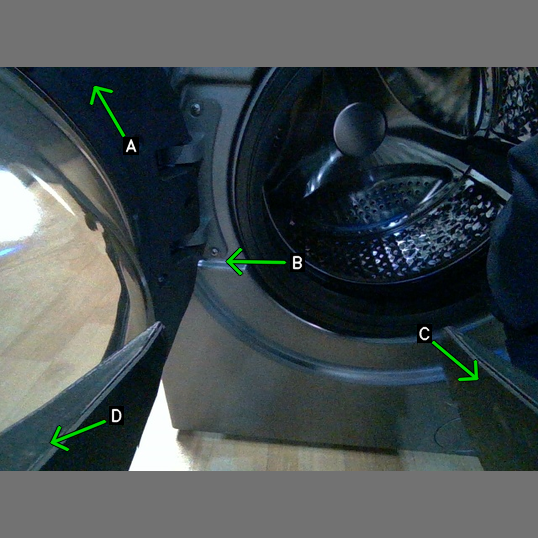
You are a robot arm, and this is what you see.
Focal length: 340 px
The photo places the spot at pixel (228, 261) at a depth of 40cm.
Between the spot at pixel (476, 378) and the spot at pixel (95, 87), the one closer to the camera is the spot at pixel (476, 378).
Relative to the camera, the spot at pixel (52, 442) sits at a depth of 6cm.
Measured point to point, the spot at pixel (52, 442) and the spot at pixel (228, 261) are 34cm apart.
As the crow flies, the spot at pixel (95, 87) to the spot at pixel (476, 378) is 24cm.
